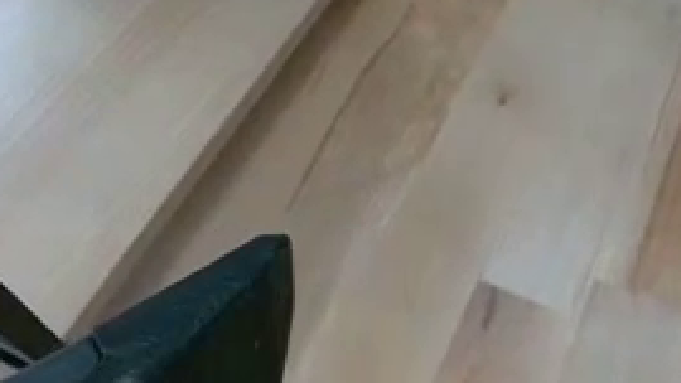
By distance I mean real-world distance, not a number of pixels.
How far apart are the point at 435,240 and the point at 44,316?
0.502 ft

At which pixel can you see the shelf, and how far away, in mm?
[114, 44], 360 mm

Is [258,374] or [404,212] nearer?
[258,374]

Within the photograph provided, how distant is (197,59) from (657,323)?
220 millimetres

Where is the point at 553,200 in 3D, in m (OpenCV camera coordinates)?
(0.095, 0.004, 0.355)

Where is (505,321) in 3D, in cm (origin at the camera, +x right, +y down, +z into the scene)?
(6.7, 5.2, 32.8)

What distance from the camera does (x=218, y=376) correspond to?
0.082 meters

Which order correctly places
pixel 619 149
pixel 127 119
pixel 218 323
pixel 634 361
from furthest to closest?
pixel 619 149, pixel 127 119, pixel 634 361, pixel 218 323

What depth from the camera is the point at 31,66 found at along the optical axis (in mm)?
356

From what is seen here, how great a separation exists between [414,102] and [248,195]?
3.54 inches

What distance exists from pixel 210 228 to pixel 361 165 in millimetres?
72

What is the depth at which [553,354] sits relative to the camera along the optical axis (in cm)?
31.9

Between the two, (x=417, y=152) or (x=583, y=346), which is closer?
(x=583, y=346)

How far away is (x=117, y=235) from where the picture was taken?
0.310 m

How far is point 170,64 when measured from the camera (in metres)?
0.352

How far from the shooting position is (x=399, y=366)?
32.2cm

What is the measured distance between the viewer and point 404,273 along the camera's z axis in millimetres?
343

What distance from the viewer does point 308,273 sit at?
34.6cm
